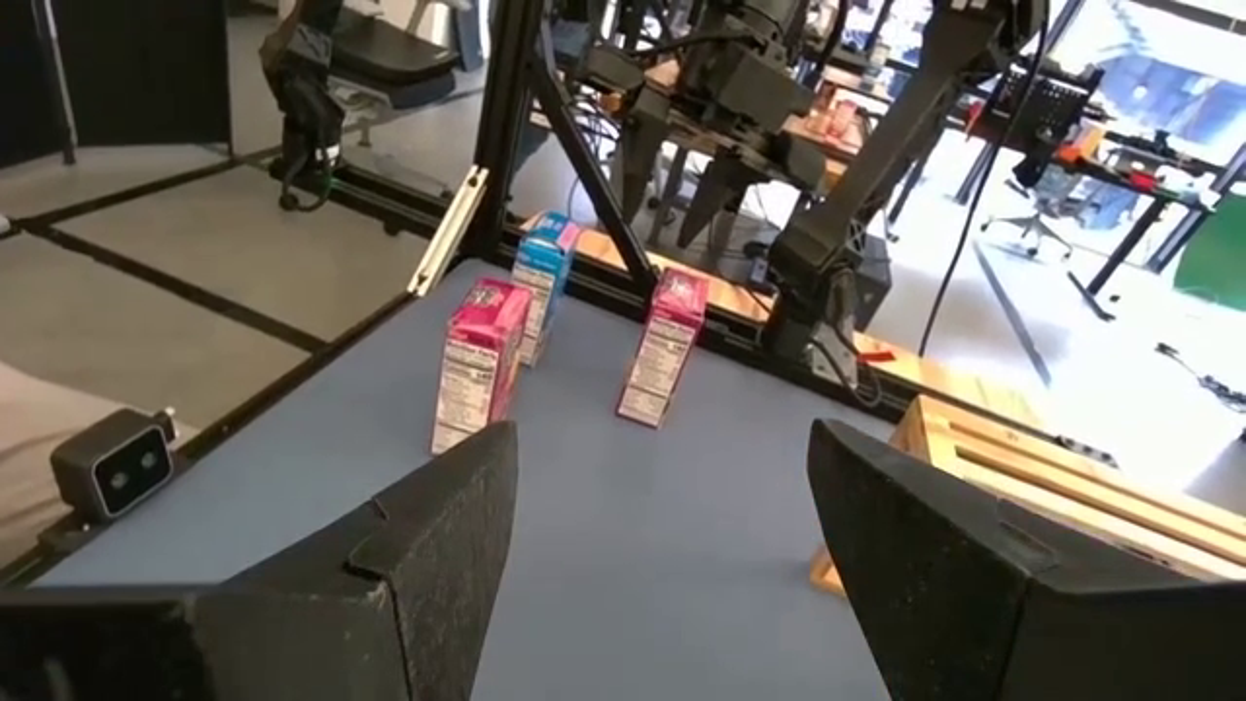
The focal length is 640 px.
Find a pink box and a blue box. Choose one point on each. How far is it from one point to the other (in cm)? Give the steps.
Pink box: at (682, 295), depth ≈ 52.1 cm
Blue box: at (548, 246), depth ≈ 52.3 cm
Gap in the image plane ≈ 11.7 cm
Depth gap = 52.3 - 52.1 = 0.2 cm
Straight-line distance = √(gap in the image plane² + depth gap²) = √(11.7² + 0.2²) = 11.7 cm
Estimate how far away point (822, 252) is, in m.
0.607
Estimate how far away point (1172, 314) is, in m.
3.681
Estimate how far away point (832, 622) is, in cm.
43.9
